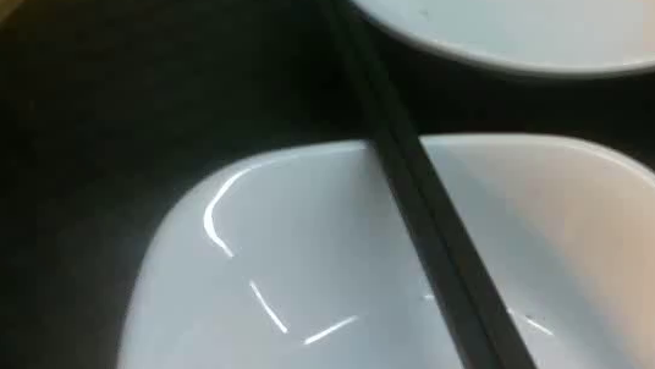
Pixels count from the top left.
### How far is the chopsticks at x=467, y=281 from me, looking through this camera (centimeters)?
21.8

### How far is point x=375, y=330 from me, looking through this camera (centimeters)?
26.0

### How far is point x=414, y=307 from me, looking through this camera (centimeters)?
26.4

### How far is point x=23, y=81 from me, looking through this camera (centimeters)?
32.1

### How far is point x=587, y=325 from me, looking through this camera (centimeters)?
25.2

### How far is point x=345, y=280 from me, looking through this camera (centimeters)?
26.3

